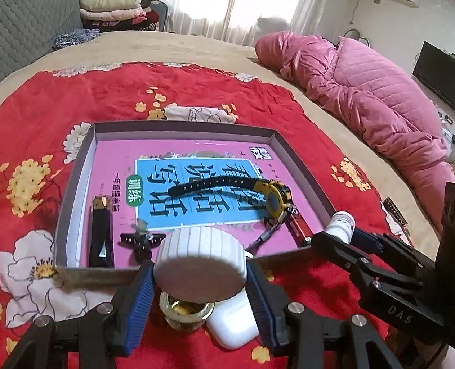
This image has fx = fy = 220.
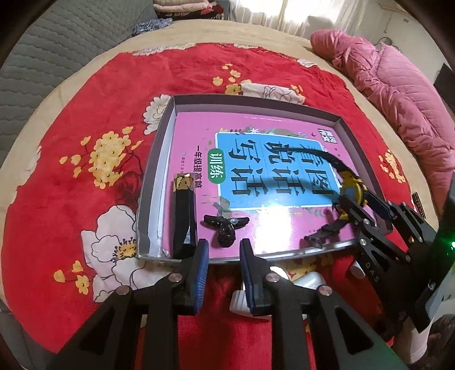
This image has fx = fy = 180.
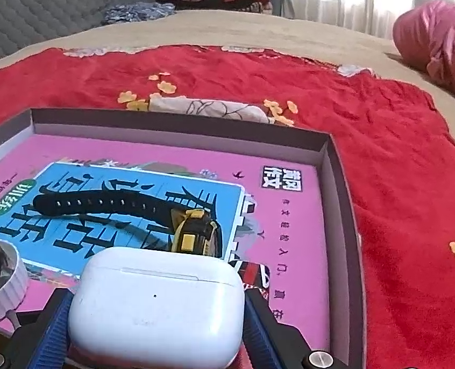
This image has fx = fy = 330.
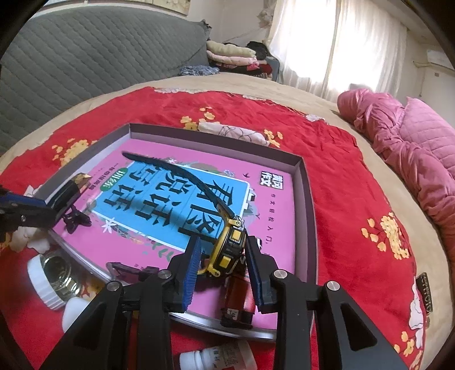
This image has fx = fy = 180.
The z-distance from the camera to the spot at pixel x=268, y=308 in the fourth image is sixty-three millimetres.
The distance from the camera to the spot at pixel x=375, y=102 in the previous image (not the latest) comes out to four hundred forty-nine millimetres.
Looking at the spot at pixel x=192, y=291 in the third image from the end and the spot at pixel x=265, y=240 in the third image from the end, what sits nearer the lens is the spot at pixel x=192, y=291 in the third image from the end.
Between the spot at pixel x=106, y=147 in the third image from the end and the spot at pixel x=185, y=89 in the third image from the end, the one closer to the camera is the spot at pixel x=106, y=147 in the third image from the end.
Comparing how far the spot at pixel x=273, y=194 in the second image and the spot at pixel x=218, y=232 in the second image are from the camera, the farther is the spot at pixel x=273, y=194 in the second image.
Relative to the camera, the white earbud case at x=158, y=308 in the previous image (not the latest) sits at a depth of ninety-five millimetres.
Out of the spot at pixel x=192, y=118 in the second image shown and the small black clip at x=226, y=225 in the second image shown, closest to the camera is the small black clip at x=226, y=225 in the second image shown.
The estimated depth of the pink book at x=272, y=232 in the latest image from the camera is one hundred sixty-five millimetres.
